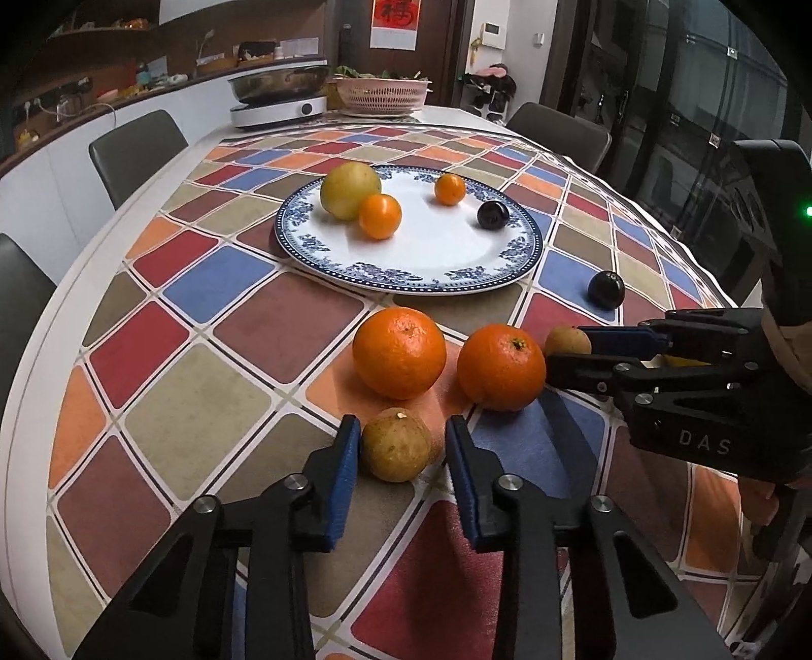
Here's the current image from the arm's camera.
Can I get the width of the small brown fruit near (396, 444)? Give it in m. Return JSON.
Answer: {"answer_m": 0.027}
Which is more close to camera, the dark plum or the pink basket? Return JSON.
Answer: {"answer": "dark plum"}
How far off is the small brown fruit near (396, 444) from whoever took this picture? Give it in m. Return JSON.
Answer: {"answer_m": 0.103}
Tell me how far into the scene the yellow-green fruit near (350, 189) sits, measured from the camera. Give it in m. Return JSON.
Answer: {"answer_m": 0.208}
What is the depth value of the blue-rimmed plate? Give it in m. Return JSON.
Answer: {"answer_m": 0.186}
